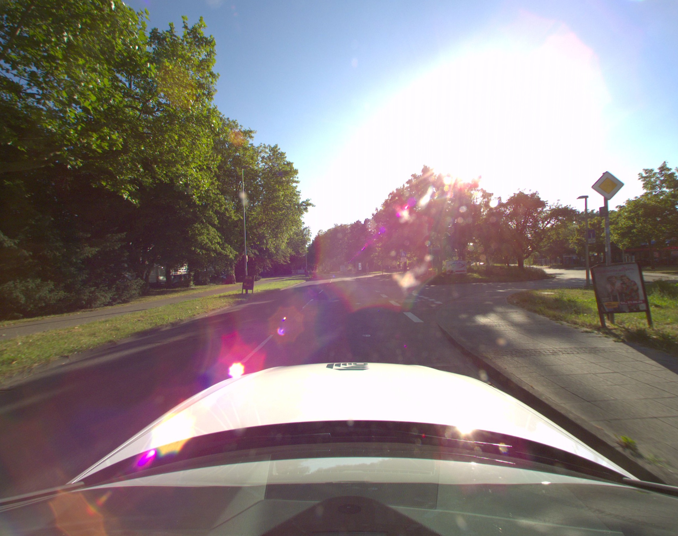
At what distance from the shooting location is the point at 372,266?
2555 inches

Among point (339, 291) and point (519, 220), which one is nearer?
point (339, 291)

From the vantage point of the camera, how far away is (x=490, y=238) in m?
29.0

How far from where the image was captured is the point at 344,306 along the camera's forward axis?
10300 millimetres

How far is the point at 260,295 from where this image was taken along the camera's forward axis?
16.5 m

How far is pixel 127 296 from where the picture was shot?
14.2 metres

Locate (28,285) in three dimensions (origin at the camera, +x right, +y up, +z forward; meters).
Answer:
(-12.13, -0.73, 9.77)

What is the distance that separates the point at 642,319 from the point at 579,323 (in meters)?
1.29

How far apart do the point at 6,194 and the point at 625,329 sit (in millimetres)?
20254

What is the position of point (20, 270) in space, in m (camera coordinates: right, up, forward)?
(-14.15, -0.17, 11.11)

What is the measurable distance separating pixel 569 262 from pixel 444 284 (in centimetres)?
5922

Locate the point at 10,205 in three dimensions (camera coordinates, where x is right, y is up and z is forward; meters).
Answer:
(-14.71, 2.64, 11.18)

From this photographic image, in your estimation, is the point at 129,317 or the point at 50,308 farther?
the point at 50,308

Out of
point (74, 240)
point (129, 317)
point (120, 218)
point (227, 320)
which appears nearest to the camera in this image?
point (227, 320)

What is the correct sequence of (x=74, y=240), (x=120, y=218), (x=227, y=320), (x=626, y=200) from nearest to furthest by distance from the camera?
(x=227, y=320)
(x=74, y=240)
(x=120, y=218)
(x=626, y=200)

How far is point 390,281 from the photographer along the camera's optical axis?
26156mm

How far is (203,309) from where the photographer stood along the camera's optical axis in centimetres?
1083

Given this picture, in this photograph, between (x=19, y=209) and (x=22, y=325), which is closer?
(x=22, y=325)

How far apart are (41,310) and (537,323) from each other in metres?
17.7

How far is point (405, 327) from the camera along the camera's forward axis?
648cm

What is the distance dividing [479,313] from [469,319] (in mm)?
828

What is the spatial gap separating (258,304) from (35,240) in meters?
10.5

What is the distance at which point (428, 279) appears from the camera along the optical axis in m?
23.4
